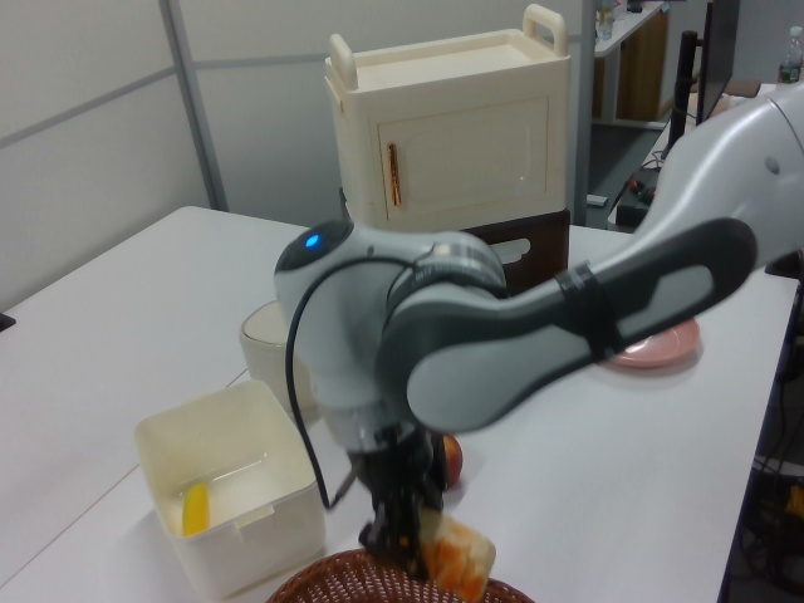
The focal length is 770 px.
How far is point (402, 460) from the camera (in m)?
0.65
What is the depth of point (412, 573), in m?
0.72
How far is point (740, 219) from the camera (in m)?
0.49
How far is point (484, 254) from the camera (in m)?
0.59
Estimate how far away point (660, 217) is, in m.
0.50
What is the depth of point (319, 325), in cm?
57.4
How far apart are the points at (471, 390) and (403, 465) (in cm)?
18.6
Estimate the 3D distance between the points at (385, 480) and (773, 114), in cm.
41.0
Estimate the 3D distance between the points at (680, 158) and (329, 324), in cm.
27.5
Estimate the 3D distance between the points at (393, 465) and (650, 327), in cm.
25.7
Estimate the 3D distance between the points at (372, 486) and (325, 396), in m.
0.10
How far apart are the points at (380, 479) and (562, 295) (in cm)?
26.3
